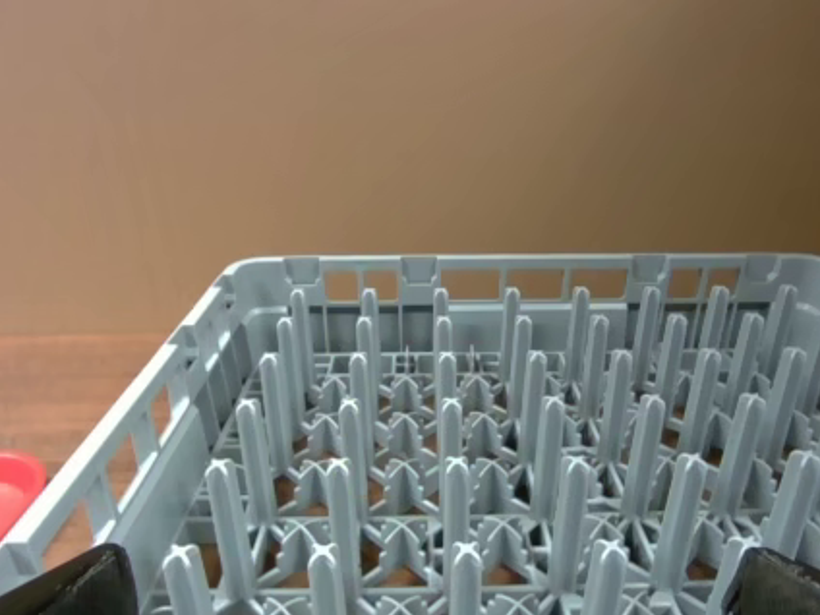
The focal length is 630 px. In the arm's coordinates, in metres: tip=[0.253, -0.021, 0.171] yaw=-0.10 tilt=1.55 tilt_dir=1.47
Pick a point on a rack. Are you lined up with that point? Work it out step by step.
Rack: pixel (557, 426)
Where the gripper would land, going straight down: below the image
Offset right in the image: about 0.071 m
Offset up in the image: about 0.236 m
Image right, in the arm's axes = (cos(yaw), sin(yaw)) = (cos(-0.10), sin(-0.10)) = (0.995, -0.100)
Image up, in the arm's axes = (-sin(yaw), cos(yaw)) = (0.100, 0.995)
Move = offset right * image right + offset up * image up = 0.071 * (0.995, -0.100) + 0.236 * (0.100, 0.995) = (0.094, 0.228) m
New position = tip + move = (0.253, -0.021) + (0.094, 0.228) = (0.347, 0.207) m
Length of the move = sqrt(0.094^2 + 0.228^2) = 0.247 m
Lined up (within 0.02 m)? 0.247 >= 0.02, so no
